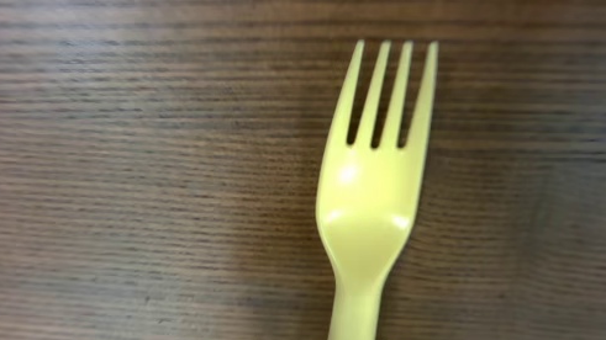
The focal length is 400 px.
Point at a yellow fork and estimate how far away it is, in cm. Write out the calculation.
Location: (370, 178)
Edge pixels: (319, 235), (401, 247)
Apparent span = sqrt((401 - 319)**2 + (247 - 235)**2) = 83 px
Physical span ~ 2.2 cm
Depth = focal length * physical span / apparent span = 400 * 2.2 / 83 = 10.6 cm
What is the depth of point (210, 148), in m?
0.103
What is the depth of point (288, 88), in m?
0.097
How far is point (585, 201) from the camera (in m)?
0.105
